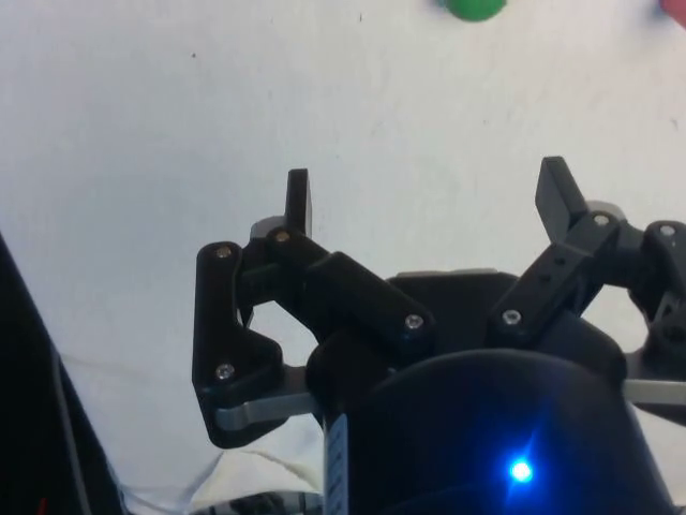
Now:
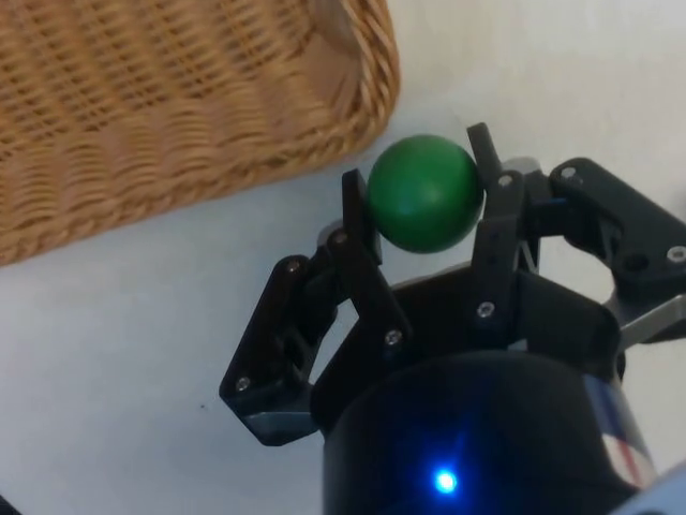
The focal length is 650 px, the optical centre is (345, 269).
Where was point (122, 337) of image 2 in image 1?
out of view
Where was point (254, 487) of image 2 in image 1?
[205, 163]
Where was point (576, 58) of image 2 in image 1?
out of view
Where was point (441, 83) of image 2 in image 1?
out of view
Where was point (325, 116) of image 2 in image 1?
out of view
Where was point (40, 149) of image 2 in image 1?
out of view
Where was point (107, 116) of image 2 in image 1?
out of view
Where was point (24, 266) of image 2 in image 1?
out of view
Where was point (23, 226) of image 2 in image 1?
out of view
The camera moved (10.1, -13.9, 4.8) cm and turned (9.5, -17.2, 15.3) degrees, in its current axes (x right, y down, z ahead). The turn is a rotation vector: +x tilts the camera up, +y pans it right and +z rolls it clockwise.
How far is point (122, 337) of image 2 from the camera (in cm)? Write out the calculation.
In image 1: out of view, so can't triangulate
Depth by eye ~ 38.0 cm
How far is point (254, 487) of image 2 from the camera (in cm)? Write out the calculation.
In image 1: (205, 163)
Lens distortion: small
Corrected for the turn = (205, 163) rotated by (-9.5, 17.2, -15.3) degrees = (393, 286)
Shift in y = 286 - 487 = -201 px
Pixels from centre = 286 - 269 = 17 px
Depth = (focal length * move down - pixels from centre * move ahead) / shift = (650 * (-13.9) - 17 * 4.8) / (-201) = (-9035 - 81.6) / (-201) = -9116.6 / (-201) = 45.4 cm
